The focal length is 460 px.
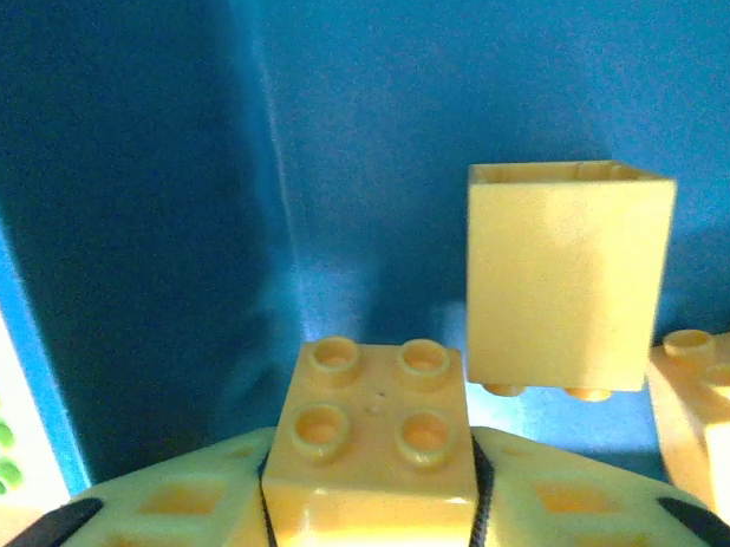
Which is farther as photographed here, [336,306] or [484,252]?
[336,306]

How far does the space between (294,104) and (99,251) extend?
59 millimetres

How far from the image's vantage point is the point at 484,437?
0.265 ft

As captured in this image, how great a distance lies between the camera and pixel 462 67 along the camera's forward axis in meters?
0.101

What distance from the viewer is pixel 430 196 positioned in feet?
0.367

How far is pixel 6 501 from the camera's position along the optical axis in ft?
0.526

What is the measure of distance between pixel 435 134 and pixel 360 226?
0.095ft

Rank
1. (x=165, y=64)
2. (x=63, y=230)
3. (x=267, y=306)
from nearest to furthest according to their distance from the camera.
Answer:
(x=63, y=230) < (x=165, y=64) < (x=267, y=306)

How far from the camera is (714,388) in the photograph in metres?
0.089

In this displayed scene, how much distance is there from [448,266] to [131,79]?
0.078m

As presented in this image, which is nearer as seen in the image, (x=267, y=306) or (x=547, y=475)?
(x=547, y=475)

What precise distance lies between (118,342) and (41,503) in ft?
0.422

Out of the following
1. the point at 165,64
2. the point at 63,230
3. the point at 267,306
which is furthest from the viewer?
the point at 267,306

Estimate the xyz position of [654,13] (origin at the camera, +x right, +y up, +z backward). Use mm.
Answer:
(58, 52, -92)

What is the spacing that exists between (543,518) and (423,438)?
23mm

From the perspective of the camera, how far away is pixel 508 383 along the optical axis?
88 millimetres

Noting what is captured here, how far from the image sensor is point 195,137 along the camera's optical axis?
0.096 meters

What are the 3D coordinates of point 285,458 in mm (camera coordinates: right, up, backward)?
(-12, -29, -72)

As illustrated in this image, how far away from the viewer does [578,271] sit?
7.8 cm

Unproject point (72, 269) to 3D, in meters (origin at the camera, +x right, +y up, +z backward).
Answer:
(-0.044, 0.001, -0.069)

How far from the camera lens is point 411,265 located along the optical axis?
0.118 m

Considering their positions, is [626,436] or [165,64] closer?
[165,64]

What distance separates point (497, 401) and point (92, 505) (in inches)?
3.73
